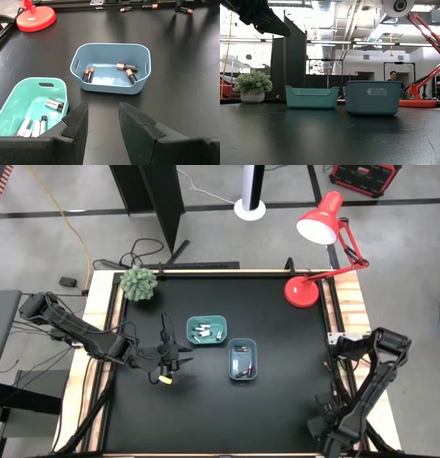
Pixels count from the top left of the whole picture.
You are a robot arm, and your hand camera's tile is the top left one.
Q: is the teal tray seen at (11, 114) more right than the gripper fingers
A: No
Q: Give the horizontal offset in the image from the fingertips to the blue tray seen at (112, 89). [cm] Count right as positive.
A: +3.4
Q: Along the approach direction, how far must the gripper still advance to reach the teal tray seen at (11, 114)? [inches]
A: 5.7
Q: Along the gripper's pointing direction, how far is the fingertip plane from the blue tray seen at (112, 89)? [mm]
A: 186
